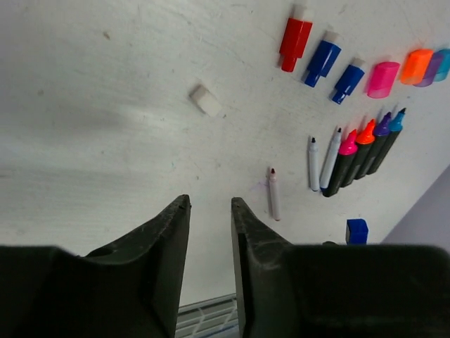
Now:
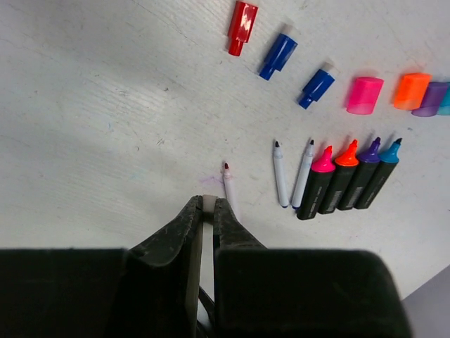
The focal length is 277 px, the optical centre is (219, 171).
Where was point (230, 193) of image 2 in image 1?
[275, 193]
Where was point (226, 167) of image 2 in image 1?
[273, 172]
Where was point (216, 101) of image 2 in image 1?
[266, 115]
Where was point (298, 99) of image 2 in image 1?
[331, 96]
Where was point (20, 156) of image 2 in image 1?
[87, 219]
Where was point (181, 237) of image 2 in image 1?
on the gripper
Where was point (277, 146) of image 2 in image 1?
[313, 141]
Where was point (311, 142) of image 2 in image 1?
[339, 130]
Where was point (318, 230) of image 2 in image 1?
[337, 200]
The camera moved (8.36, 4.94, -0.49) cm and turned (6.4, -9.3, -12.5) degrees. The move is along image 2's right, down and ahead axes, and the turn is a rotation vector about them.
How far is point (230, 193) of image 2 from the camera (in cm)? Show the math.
Match in image 1: (275, 193)
Lens distortion: small
Without the rotation = (275, 193) rotated by (-6.4, 9.3, 12.5) degrees = (315, 244)
Disparity in x = 315 − 230 = 85 px
Pixels from centre = 315 − 219 = 96 px
Depth = (focal length × move right − pixels from centre × move ahead) ÷ disparity = (277 × 8.36 − 96 × (-0.49)) ÷ 85 = (2315.72 − (-47.04)) ÷ 85 = 2362.76 ÷ 85 = 27.8 cm
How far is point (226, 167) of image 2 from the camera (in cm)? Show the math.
Match in image 1: (273, 172)
Lens distortion: small
Without the rotation = (273, 172) rotated by (-6.4, 9.3, 12.5) degrees = (317, 221)
Disparity in x = 317 − 226 = 91 px
Pixels from centre = 317 − 219 = 98 px
Depth = (focal length × move right − pixels from centre × move ahead) ÷ disparity = (277 × 8.36 − 98 × (-0.49)) ÷ 91 = (2315.72 − (-48.02)) ÷ 91 = 2363.74 ÷ 91 = 26.0 cm
